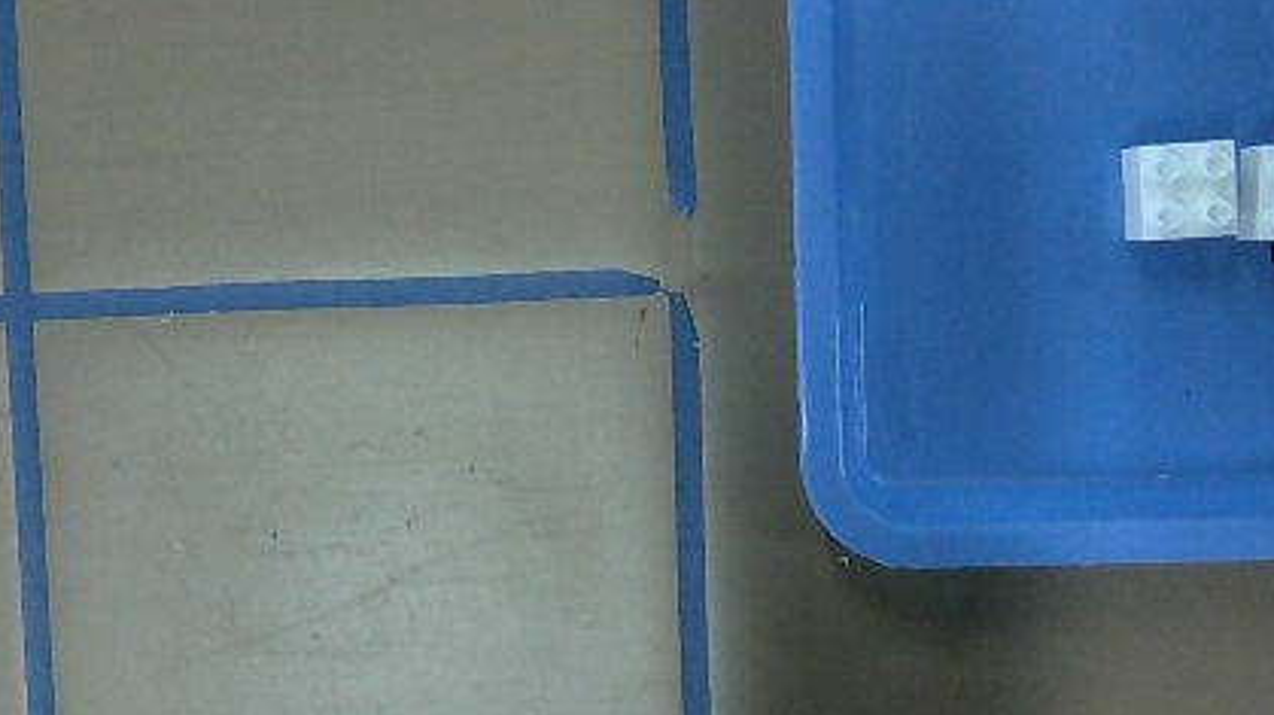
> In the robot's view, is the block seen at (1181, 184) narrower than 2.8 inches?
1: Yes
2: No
1: Yes
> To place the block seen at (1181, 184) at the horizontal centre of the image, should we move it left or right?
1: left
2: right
1: left
